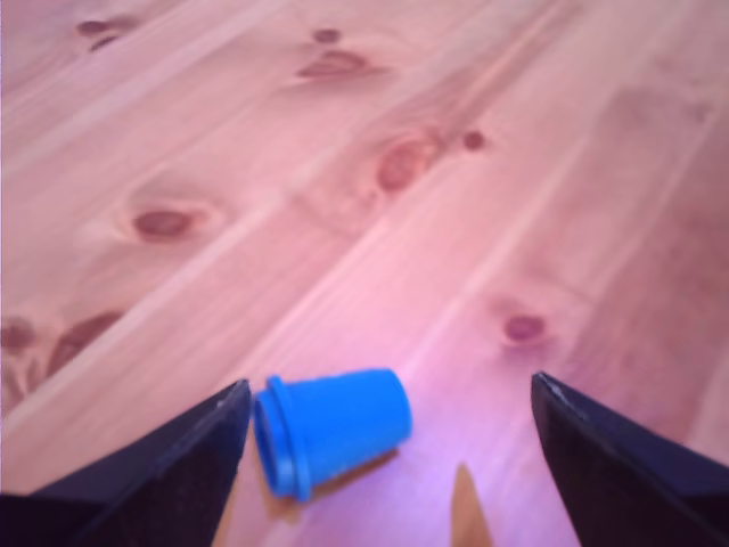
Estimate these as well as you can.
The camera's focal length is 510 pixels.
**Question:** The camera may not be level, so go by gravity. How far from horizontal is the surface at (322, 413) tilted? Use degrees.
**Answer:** approximately 18 degrees

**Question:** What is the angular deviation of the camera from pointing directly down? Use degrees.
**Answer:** approximately 33 degrees

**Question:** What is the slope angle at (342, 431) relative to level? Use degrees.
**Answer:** approximately 32 degrees

